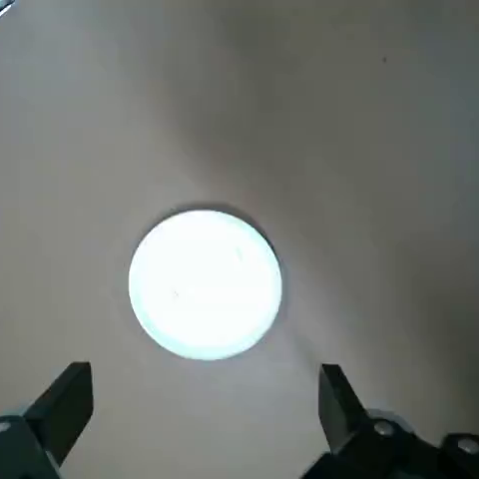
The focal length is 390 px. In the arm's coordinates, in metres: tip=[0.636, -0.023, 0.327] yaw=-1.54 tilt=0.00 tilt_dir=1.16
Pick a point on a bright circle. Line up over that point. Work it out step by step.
Bright circle: at (205, 276)
Going straight down, the gripper lands at: (226, 253)
Error right in the image ≈ -0.027 m
Error up in the image ≈ -0.029 m
Image right, in the arm's axes = (cos(yaw), sin(yaw)) = (cos(-1.54), sin(-1.54)) = (0.031, -1.000)
Image up, in the arm's axes = (-sin(yaw), cos(yaw)) = (1.000, 0.031)
Move = error right · image right + error up · image up = -0.027 · (0.031, -1.000) + (-0.029) · (1.000, 0.031) = (-0.030, 0.026) m
New position = tip + move = (0.636, -0.023) + (-0.030, 0.026) = (0.606, 0.003) m
Length of the move = √((-0.030)² + 0.026²) = 0.040 m
Lined up already (within 0.02 m)? 0.040 ≥ 0.02, so no
